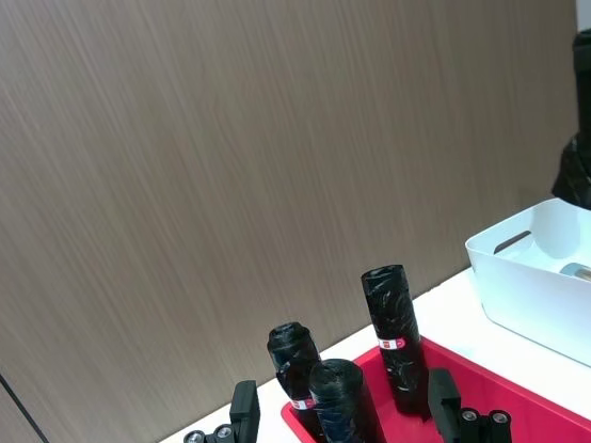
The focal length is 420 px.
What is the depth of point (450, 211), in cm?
70.3
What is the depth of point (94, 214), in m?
0.468
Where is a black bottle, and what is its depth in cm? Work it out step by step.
Location: (384, 283)
Edges: (380, 267), (417, 413)
Size in the image = √((417 − 380)² + (413 − 267)²) = 151 px
True size ≈ 16.2 cm
Distance = focal length × true size / size in the image = 420 × 16.2 / 151 = 45.1 cm
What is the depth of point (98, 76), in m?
0.446
